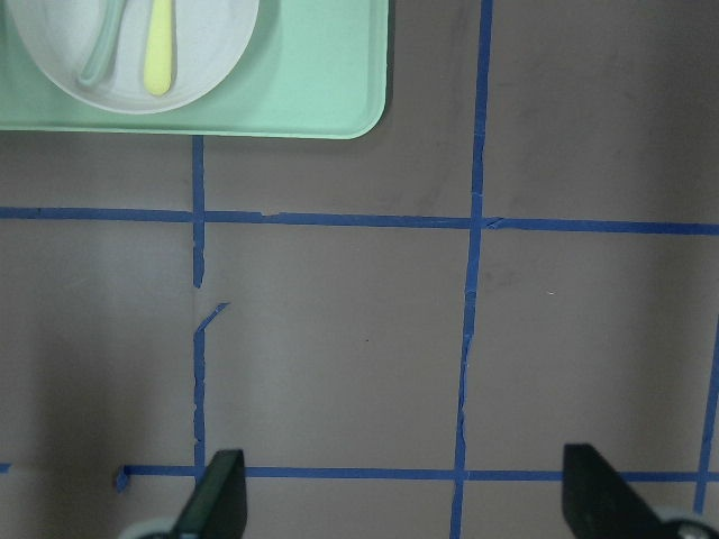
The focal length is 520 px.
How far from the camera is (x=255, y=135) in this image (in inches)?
17.12

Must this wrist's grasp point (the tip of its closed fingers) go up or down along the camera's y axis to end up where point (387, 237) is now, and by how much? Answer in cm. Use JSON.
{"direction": "up", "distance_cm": 8.8}

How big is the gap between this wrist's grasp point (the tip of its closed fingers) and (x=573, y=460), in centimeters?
5.0

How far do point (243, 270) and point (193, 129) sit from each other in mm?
126

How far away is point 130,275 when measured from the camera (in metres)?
0.458

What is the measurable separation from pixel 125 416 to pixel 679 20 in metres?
0.597

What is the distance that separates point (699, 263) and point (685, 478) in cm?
20.8

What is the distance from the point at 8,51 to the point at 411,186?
13.98 inches

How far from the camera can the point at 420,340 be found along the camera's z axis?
0.472 metres

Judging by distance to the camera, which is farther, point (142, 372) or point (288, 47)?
point (142, 372)

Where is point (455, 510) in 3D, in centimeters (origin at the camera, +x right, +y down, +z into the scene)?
(9.0, 22.7, 49.4)

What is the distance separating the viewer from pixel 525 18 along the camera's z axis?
439 mm

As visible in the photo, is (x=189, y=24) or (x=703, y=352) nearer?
(x=189, y=24)

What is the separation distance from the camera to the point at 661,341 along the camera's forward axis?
47.8 cm

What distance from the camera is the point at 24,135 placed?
44.1 cm

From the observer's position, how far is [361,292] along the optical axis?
465 millimetres

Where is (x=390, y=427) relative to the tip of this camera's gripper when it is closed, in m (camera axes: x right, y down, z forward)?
(0.015, 0.086, 0.321)

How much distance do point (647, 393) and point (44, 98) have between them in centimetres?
59.3

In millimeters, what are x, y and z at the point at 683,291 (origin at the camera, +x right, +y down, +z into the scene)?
(293, 18, 473)

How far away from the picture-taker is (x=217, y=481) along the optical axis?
0.415ft

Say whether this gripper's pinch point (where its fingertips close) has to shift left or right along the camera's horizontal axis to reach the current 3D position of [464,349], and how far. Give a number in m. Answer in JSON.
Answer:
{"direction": "right", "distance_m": 0.082}

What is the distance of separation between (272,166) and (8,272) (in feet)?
0.818

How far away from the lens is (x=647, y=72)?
447 mm

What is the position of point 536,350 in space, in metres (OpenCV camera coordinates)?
(0.160, 0.073, 0.476)
